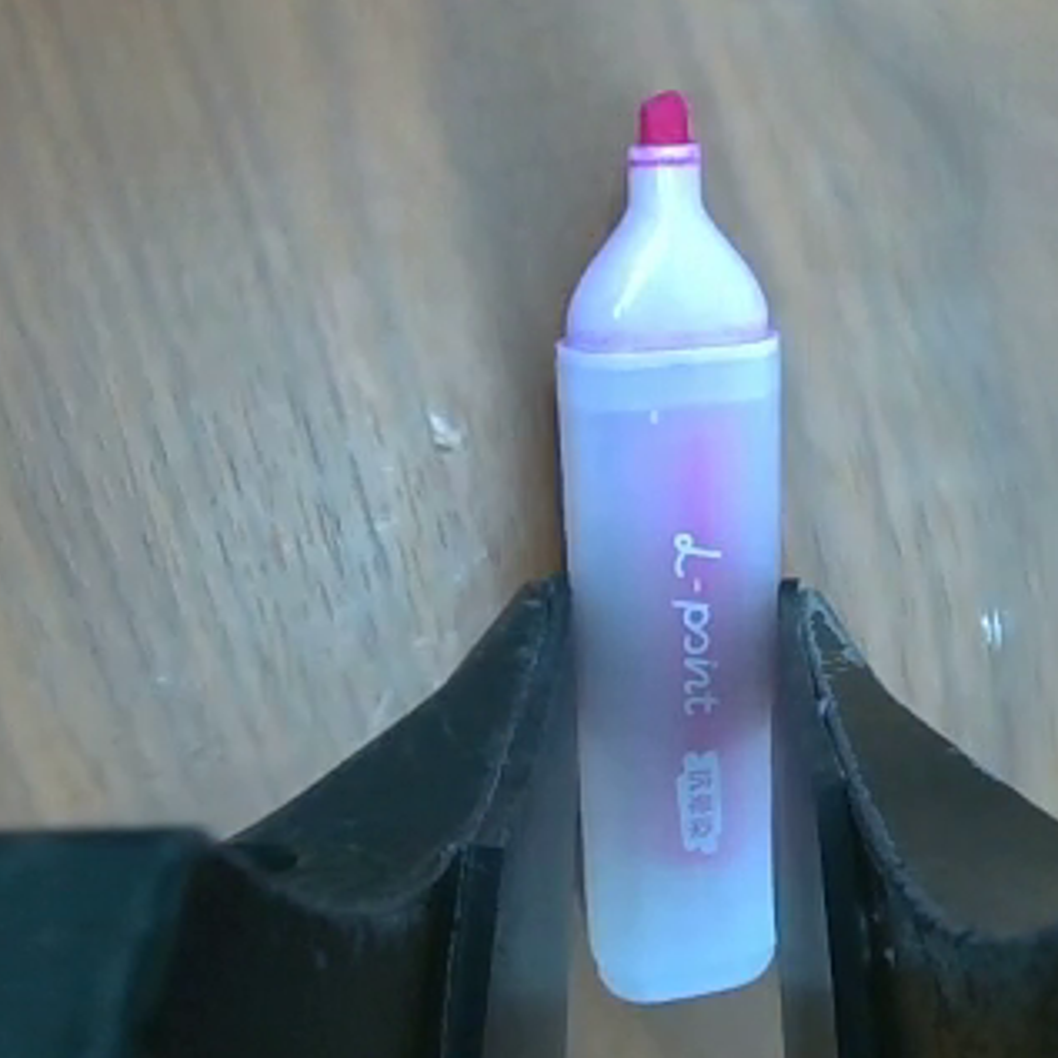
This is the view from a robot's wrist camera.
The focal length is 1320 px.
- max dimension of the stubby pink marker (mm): 101
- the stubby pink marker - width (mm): 23
